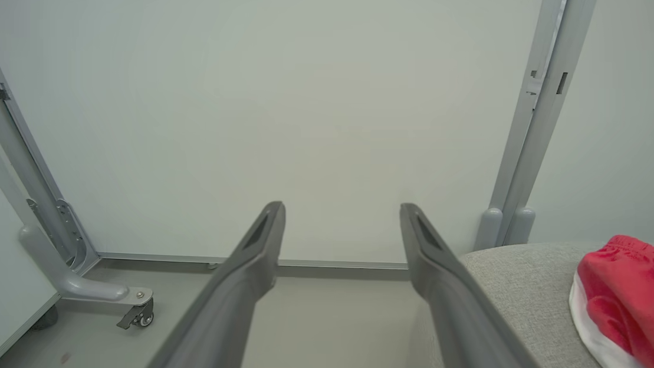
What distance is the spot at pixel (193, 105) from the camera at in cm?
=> roughly 52.8 cm
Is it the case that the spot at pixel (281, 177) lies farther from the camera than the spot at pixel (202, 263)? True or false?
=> false
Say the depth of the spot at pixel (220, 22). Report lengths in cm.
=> roughly 45.8 cm
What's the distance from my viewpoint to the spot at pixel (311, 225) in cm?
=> roughly 63.2 cm
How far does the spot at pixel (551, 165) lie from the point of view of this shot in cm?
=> roughly 51.9 cm
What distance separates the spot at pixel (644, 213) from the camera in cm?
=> roughly 53.9 cm
